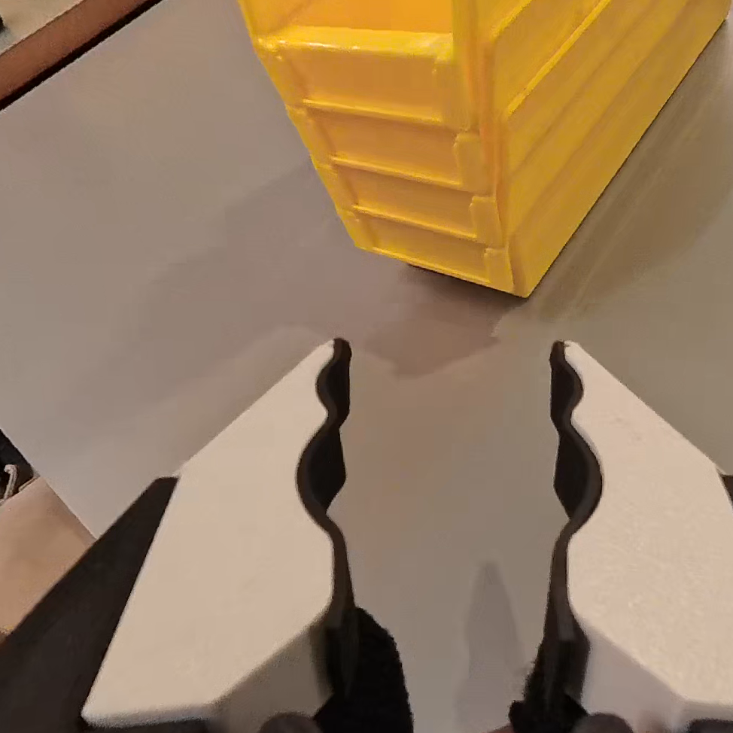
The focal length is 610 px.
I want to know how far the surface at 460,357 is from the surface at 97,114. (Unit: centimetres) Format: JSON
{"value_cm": 49.0}
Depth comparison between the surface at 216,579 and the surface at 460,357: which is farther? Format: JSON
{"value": "surface at 460,357"}
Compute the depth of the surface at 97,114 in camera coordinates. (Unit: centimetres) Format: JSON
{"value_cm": 61.8}
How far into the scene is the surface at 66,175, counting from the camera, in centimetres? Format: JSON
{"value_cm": 55.7}
